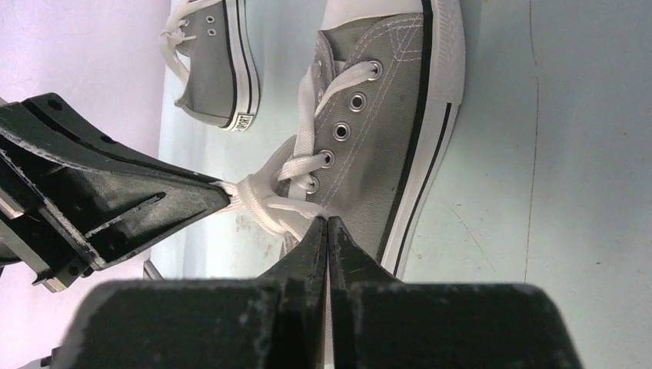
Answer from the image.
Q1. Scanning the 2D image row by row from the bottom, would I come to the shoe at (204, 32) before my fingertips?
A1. No.

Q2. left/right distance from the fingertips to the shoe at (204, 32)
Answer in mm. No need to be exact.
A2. Left: 123 mm.

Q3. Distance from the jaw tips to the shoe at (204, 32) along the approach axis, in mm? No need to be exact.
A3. ~246 mm.

